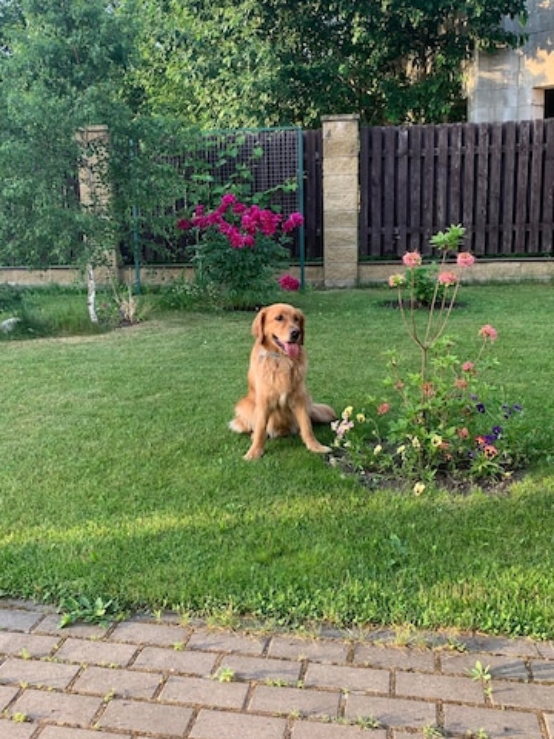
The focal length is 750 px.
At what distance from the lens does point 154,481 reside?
4.08 metres

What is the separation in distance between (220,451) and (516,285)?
839 cm

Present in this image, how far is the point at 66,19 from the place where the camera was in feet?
27.2

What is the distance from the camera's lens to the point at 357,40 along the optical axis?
1436 cm

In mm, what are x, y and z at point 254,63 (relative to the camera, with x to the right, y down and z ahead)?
(-455, -6239, 15060)

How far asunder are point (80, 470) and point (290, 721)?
7.69 feet

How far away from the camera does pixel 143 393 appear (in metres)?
5.86

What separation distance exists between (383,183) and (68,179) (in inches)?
212

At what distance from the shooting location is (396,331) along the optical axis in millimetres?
7938

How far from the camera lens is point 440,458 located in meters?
4.08

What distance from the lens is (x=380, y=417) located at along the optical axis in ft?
16.1

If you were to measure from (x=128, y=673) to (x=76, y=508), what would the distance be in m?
1.36

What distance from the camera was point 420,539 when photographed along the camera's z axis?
335 centimetres

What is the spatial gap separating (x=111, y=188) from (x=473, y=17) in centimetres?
887

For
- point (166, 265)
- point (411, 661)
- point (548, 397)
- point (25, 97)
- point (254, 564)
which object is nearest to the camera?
point (411, 661)

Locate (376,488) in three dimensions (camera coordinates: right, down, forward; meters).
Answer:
(0.51, 0.62, 3.92)

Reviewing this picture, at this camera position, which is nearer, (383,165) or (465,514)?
(465,514)

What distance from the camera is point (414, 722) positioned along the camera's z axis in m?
2.26

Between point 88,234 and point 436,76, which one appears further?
point 436,76

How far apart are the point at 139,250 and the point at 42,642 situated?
900 cm

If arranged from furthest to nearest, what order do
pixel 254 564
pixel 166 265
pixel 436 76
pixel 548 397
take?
pixel 436 76 > pixel 166 265 > pixel 548 397 > pixel 254 564

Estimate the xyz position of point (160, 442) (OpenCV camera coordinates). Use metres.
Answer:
(-0.73, 0.46, 4.68)

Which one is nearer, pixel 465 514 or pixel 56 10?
pixel 465 514
